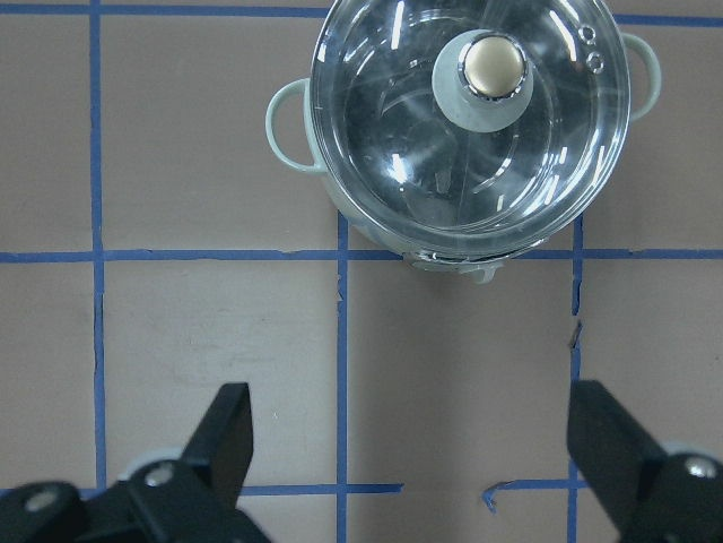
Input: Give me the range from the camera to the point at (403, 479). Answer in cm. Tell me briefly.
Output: 53.5 centimeters, roughly.
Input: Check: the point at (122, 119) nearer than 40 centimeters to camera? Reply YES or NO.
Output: NO
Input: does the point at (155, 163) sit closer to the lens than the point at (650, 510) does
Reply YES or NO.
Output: NO
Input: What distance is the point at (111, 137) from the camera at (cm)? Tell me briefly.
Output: Its depth is about 50.9 centimeters.
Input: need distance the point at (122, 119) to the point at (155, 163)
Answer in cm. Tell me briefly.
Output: They're about 5.2 centimeters apart.
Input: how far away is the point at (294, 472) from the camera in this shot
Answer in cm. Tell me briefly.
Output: Its depth is about 53.0 centimeters.
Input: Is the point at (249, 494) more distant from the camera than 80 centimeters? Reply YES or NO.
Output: NO
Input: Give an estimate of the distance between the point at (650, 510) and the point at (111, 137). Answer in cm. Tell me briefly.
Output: That's roughly 54.3 centimeters.
